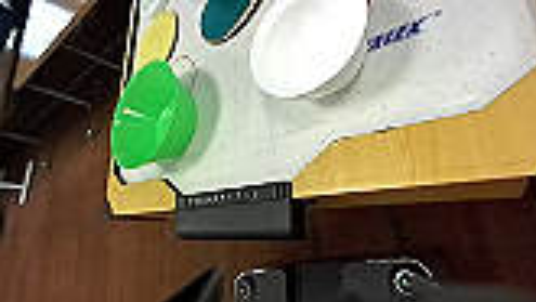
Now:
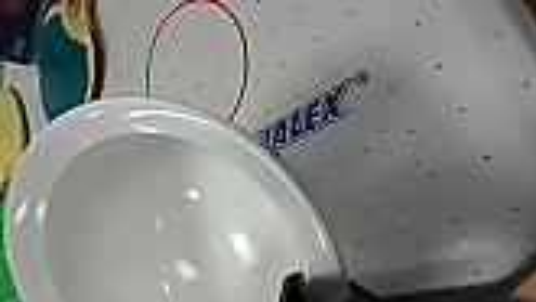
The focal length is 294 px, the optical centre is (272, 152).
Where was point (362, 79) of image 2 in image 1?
[436, 14]
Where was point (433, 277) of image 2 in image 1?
[445, 116]
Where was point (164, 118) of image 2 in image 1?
out of view
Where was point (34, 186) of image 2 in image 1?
out of view
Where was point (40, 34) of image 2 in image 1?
out of view
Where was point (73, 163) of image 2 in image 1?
out of view
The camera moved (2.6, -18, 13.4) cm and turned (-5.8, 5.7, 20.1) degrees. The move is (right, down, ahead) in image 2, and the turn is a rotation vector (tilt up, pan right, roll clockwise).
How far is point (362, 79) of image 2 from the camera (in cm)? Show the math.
In image 1: (436, 14)
Lens distortion: small
Without the rotation = (436, 14) rotated by (5.8, -5.7, -20.1) degrees = (346, -62)
Disparity in y = -62 - 79 = -141 px
Pixels from centre = -62 - 152 = -214 px
Depth = (focal length * move down - pixels from centre * move ahead) / disparity = (294 * (-18) - (-214) * 13.4) / (-141) = (-5292 - (-2867.6)) / (-141) = -2424.4 / (-141) = 17.2 cm
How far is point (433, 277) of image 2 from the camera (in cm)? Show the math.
In image 1: (445, 116)
Lens distortion: small
Without the rotation = (445, 116) rotated by (5.8, -5.7, -20.1) degrees = (385, 37)
Disparity in y = 37 - 277 = -240 px
Pixels from centre = 37 - 152 = -115 px
Depth = (focal length * move down - pixels from centre * move ahead) / disparity = (294 * (-18) - (-115) * 13.4) / (-240) = (-5292 - (-1541)) / (-240) = -3751 / (-240) = 15.6 cm
